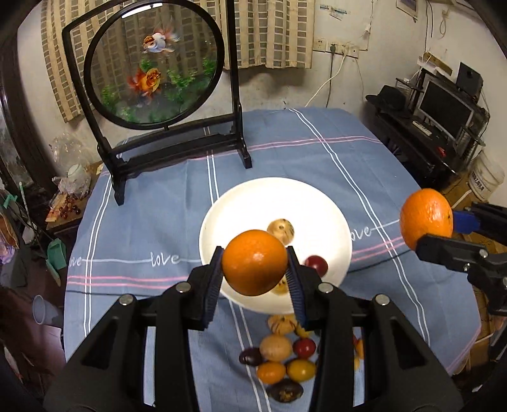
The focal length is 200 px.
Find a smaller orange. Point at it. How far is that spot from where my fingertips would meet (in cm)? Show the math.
Where the fingertips would meet: pixel (252, 251), depth ~ 13.1 cm
Smaller orange: pixel (253, 266), depth ~ 9.5 cm
Forward = object depth - fingertip depth = 9.5 - 13.1 = -3.6 cm
Right of the fingertips ~ 0.0 cm
Down from the fingertips ~ -0.2 cm
Distance = sqrt(forward**2 + right**2 + down**2) = sqrt((-3.6)**2 + 0.0**2 + (-0.2)**2) = 3.6 cm
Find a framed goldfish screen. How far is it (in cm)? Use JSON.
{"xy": [152, 63], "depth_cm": 27.2}
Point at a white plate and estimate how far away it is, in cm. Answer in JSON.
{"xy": [253, 203], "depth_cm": 37.7}
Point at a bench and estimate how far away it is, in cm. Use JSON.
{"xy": [317, 164], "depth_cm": 44.9}
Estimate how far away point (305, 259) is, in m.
0.309
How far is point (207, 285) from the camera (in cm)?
8.2
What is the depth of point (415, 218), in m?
0.089
